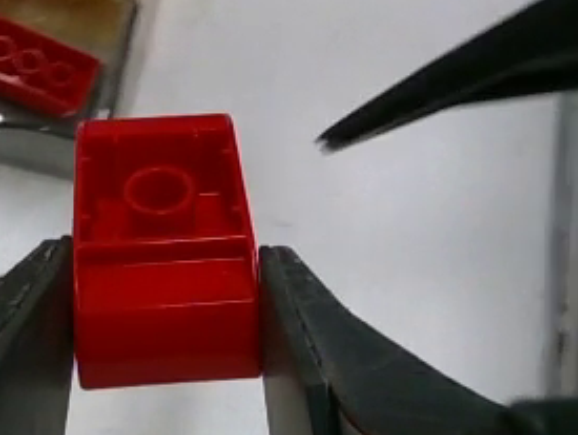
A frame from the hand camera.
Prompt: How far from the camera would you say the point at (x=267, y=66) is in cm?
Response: Seen from the camera, the point at (x=267, y=66) lies at a depth of 46.5 cm.

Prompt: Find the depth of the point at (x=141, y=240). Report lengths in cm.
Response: The point at (x=141, y=240) appears at a camera distance of 13.9 cm.

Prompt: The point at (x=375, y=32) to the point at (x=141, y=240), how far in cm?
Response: The direct distance between the point at (x=375, y=32) and the point at (x=141, y=240) works out to 38.4 cm.

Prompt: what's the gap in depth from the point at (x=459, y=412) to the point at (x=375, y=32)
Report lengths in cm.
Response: Subtracting the depth of the point at (x=459, y=412) from that of the point at (x=375, y=32) gives 42.1 cm.

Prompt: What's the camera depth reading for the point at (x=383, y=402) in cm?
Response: From the lens, the point at (x=383, y=402) is about 8.0 cm away.

